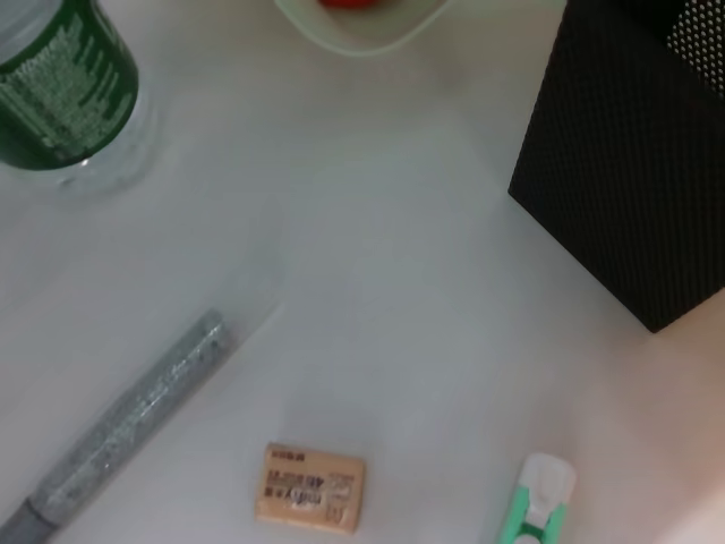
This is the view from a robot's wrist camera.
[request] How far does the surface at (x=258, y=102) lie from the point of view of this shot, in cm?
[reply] 26.4 cm.
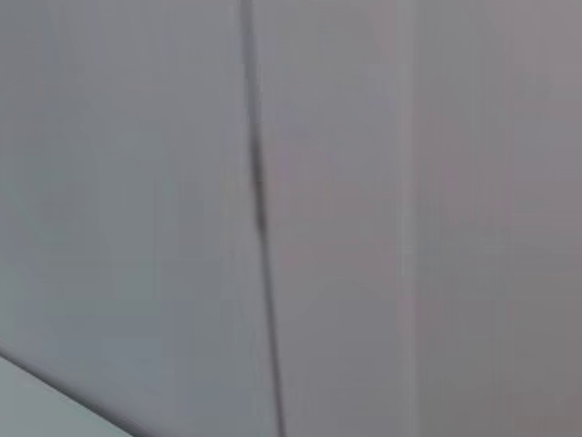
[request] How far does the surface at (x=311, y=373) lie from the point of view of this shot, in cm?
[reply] 52.5 cm.
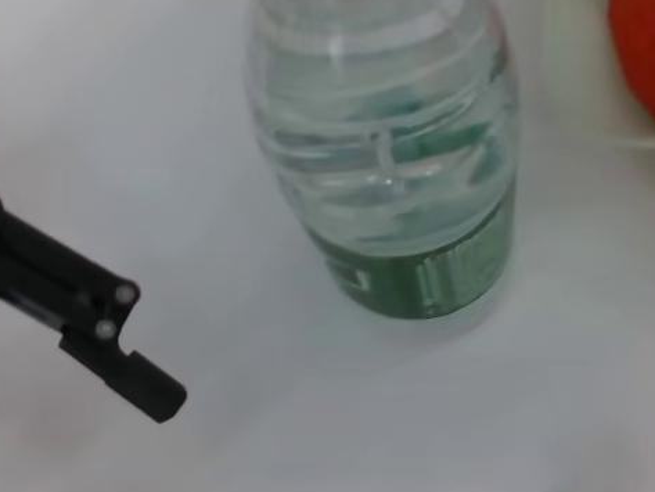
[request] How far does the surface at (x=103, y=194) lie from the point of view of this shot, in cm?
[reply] 30.7 cm.
